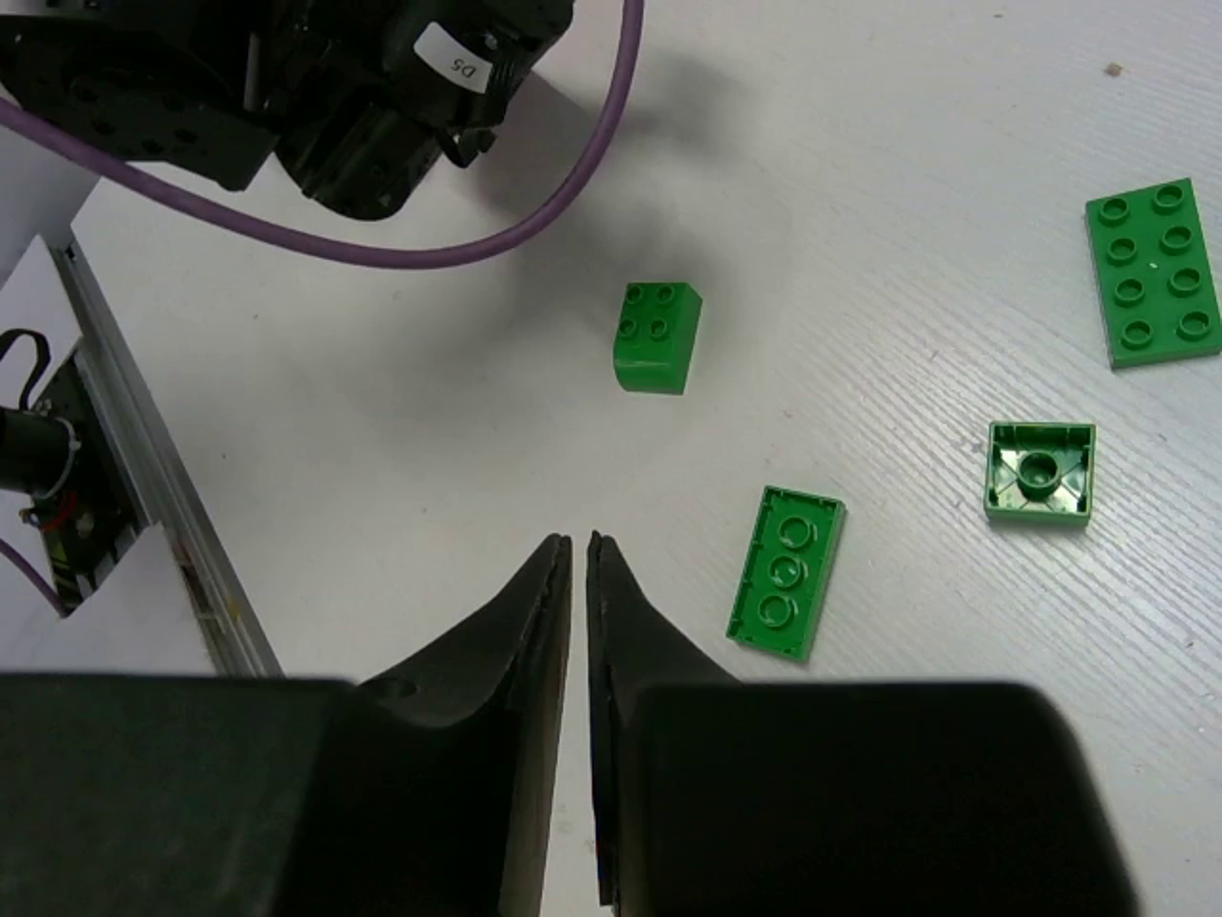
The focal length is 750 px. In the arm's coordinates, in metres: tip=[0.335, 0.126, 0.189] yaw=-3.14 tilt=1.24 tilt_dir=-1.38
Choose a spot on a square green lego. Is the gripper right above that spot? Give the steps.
Square green lego: at (1148, 239)
Going straight down, the gripper lands at: (796, 627)
Error right in the picture: about 0.136 m
Error up in the picture: about 0.129 m
Picture right, in the arm's axes = (cos(yaw), sin(yaw)) = (cos(-3.14), sin(-3.14)) = (-1.000, -0.002)
Picture up, in the arm's axes = (-sin(yaw), cos(yaw)) = (0.002, -1.000)
Move = error right * picture right + error up * picture up = 0.136 * (-1.000, -0.002) + 0.129 * (0.002, -1.000) = (-0.136, -0.129) m
Target = tip + move = (0.335, 0.126) + (-0.136, -0.129) = (0.199, -0.003) m
Distance to move = sqrt((-0.136)^2 + (-0.129)^2) = 0.187 m
Lined up (within 0.02 m)? 0.187 >= 0.02, so no
